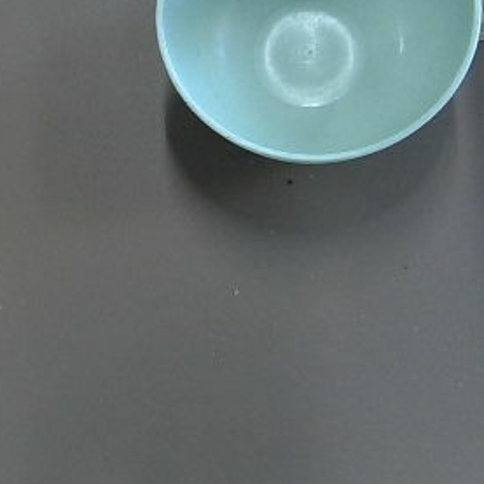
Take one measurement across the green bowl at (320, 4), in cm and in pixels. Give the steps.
Actual span ≈ 13.4 cm
Opposite edges: (158, 13), (481, 13)
Span in the image = 481 - 158 = 323 px
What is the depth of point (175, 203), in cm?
39.0
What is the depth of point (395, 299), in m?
0.36
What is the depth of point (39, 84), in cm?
41.3
